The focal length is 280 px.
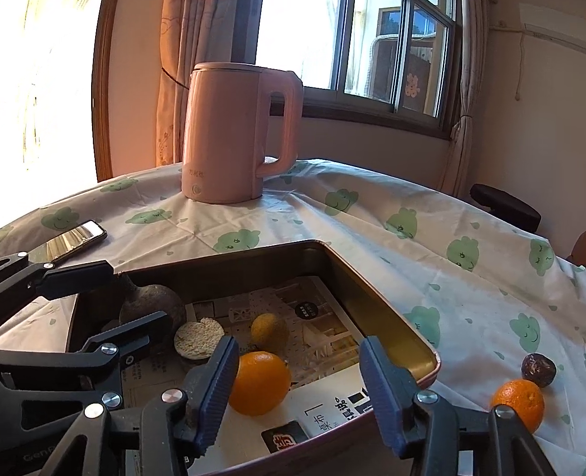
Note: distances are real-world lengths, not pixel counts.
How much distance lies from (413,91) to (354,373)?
82.48 inches

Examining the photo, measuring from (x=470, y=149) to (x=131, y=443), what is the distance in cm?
251.2

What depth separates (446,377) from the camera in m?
0.163

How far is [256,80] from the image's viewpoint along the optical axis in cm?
34.5

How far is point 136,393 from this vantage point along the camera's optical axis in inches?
5.33

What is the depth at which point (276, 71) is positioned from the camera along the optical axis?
1.122 feet

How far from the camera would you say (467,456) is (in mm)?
105

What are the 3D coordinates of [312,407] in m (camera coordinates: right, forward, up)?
(0.012, 0.144, -0.101)

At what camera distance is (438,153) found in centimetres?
192.6

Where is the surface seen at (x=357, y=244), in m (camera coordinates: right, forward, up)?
(0.074, 0.315, -0.007)

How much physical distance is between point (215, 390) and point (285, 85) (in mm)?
377

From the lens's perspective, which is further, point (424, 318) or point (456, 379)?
point (424, 318)

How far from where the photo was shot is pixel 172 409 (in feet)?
0.215

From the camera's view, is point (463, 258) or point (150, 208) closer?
point (463, 258)

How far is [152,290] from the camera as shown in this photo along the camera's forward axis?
0.533ft

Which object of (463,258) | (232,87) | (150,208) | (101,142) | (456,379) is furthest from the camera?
(101,142)

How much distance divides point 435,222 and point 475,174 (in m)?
2.304

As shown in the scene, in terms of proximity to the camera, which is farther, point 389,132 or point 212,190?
point 389,132

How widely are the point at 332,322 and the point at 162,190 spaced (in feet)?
1.209

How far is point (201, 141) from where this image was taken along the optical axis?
1.243 ft

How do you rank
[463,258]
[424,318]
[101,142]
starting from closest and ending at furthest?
[424,318], [463,258], [101,142]

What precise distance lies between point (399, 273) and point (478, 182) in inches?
94.54

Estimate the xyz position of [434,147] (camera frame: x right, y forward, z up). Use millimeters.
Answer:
(1070, 1864, 723)
